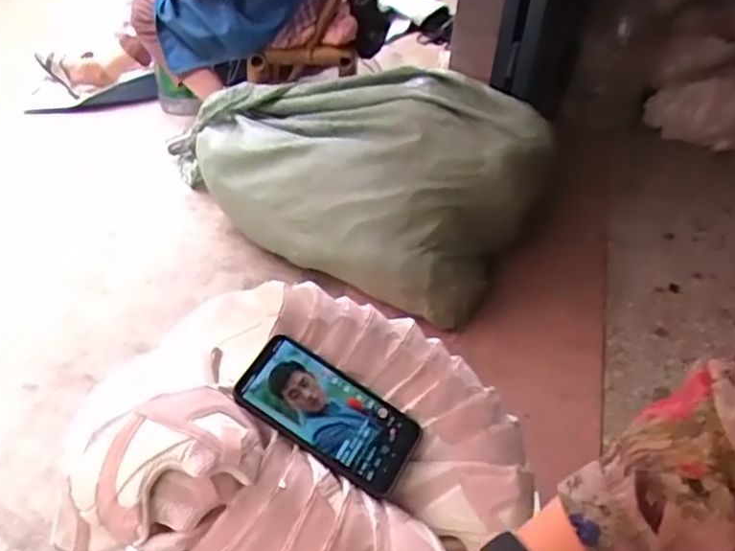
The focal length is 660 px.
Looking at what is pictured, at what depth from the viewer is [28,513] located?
0.99m

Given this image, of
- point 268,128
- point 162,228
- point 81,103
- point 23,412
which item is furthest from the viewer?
point 81,103

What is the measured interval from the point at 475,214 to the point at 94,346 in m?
0.76

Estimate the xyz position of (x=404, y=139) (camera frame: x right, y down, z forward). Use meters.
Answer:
(0.070, -0.254, 1.217)

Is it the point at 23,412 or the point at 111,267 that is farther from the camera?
the point at 111,267

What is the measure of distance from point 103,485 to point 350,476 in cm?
20.0

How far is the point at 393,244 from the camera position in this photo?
1.18 meters

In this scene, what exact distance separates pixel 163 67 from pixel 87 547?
4.811ft

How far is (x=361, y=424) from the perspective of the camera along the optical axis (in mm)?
599

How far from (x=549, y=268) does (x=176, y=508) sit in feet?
3.31

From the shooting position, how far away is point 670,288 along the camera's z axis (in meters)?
1.42

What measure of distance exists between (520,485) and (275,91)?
3.364 feet

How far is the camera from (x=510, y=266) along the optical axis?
1.32 m

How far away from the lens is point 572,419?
1.15m

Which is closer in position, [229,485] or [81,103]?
[229,485]

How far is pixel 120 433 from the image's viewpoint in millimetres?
521

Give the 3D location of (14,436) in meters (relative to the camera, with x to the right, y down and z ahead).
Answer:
(-0.592, 0.270, 1.096)

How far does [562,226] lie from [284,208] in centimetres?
59.1

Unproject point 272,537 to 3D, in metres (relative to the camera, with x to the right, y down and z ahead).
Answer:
(-0.073, 0.202, 0.508)

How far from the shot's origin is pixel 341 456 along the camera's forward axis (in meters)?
0.58

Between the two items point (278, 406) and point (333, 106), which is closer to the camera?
point (278, 406)

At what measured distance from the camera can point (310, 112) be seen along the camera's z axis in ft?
4.46

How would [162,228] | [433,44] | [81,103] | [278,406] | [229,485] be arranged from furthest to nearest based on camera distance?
[433,44] → [81,103] → [162,228] → [278,406] → [229,485]
